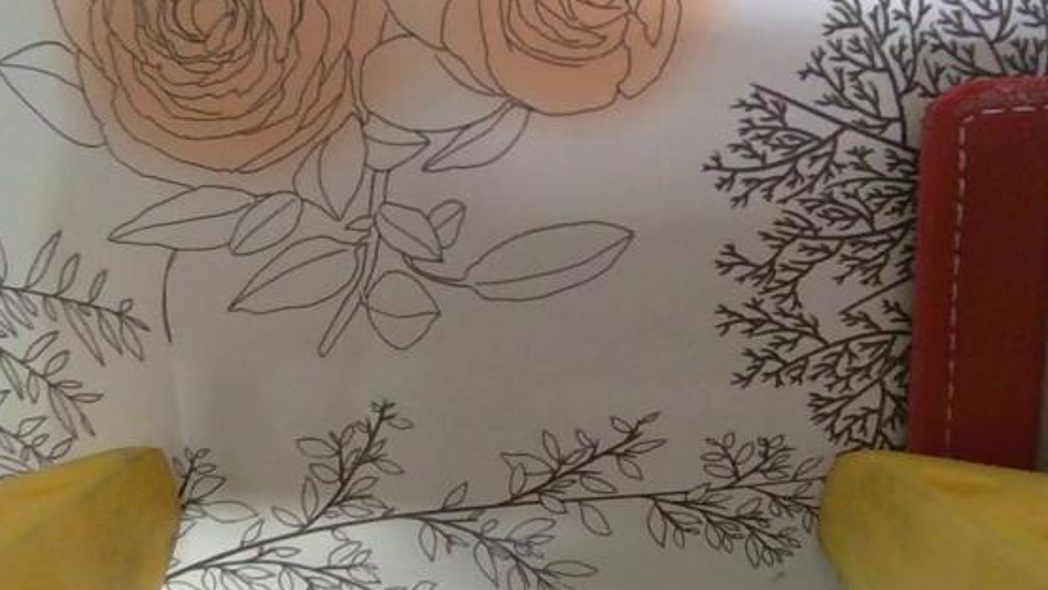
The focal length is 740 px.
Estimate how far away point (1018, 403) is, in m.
0.080
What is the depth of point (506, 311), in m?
0.090
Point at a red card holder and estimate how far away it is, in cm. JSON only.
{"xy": [995, 135], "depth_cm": 7.6}
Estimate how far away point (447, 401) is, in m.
0.092
